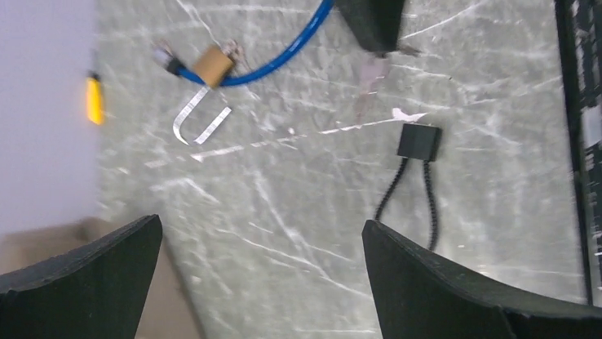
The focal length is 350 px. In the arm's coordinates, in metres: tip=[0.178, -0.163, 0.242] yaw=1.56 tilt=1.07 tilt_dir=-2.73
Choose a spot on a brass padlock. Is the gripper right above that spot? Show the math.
Brass padlock: at (213, 66)
Spot straight below the gripper: (417, 213)
Offset right in the image ≈ -0.256 m
Offset up in the image ≈ 0.189 m
Image right, in the arm's axes = (cos(yaw), sin(yaw)) = (cos(1.56), sin(1.56)) = (0.011, 1.000)
Image up, in the arm's axes = (-sin(yaw), cos(yaw)) = (-1.000, 0.011)
Move = offset right × image right + offset up × image up = -0.256 × (0.011, 1.000) + 0.189 × (-1.000, 0.011) = (-0.192, -0.254) m
Goal = tip + move = (0.178, -0.163) + (-0.192, -0.254) = (-0.014, -0.417) m
Distance to move = √((-0.192)² + (-0.254)²) = 0.318 m
Lined up (within 0.02 m)? 0.318 ≥ 0.02, so no
